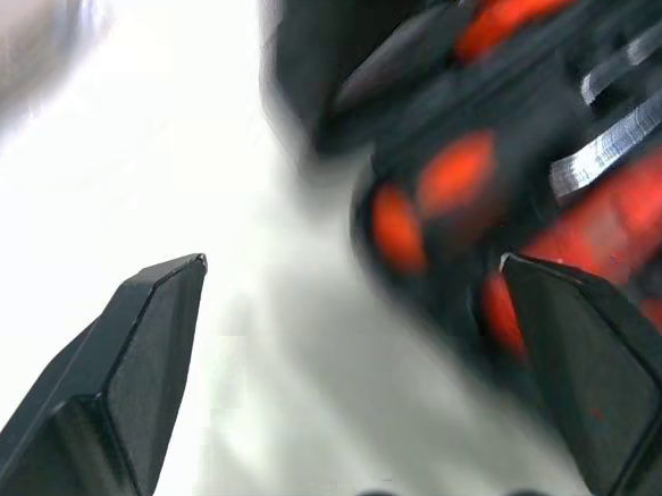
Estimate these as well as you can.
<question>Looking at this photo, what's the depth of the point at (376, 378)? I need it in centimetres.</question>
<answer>~14 centimeters</answer>
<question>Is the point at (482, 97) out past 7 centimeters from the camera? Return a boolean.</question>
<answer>True</answer>
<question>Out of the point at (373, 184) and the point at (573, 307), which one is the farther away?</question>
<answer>The point at (373, 184)</answer>
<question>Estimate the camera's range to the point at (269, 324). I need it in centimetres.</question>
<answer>~15 centimeters</answer>
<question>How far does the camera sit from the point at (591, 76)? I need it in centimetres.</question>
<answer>~15 centimeters</answer>
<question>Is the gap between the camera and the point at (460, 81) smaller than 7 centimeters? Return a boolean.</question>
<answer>False</answer>
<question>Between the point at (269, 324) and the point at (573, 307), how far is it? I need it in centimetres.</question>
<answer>~10 centimeters</answer>
